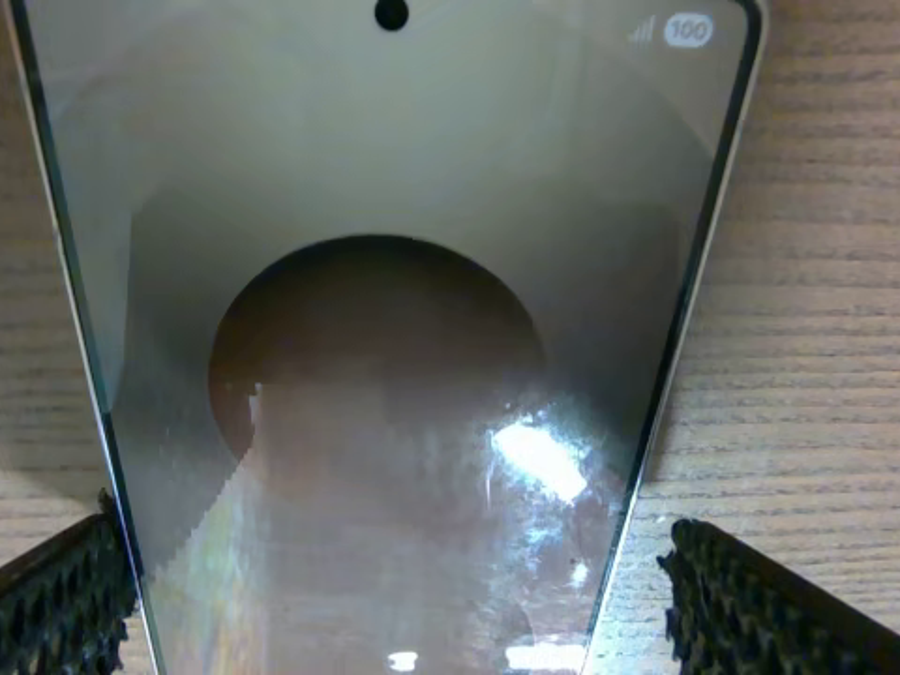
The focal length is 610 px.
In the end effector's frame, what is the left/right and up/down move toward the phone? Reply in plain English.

Depth aside, aligning with the phone needs a move of 0.3cm left and 5.5cm up.

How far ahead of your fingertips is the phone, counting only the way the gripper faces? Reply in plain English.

The approach depth from the fingertips to the phone is about 0.6cm.

